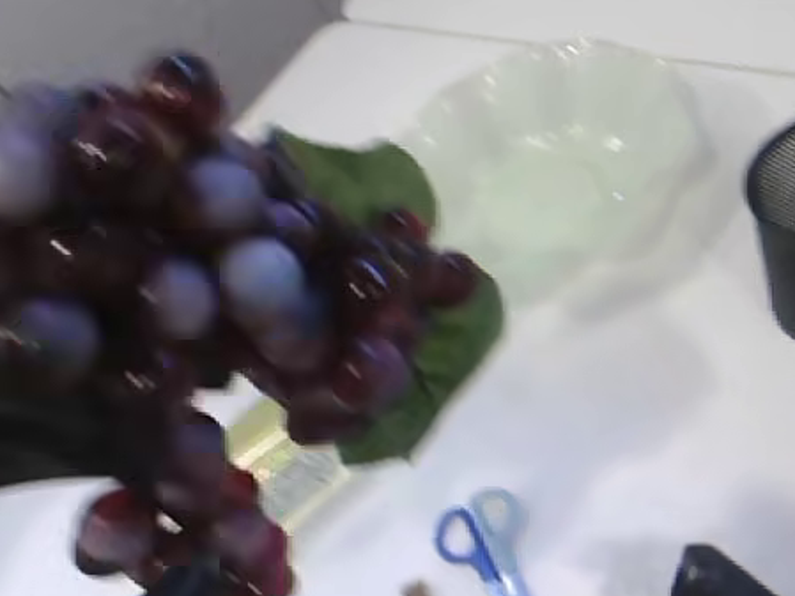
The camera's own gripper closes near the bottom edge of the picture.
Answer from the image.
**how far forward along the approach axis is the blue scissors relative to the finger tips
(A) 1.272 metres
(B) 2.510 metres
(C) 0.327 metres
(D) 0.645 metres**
(C)

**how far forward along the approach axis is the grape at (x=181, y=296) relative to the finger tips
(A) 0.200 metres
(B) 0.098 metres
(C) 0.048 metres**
(B)

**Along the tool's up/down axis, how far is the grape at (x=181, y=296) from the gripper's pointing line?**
up 0.009 metres

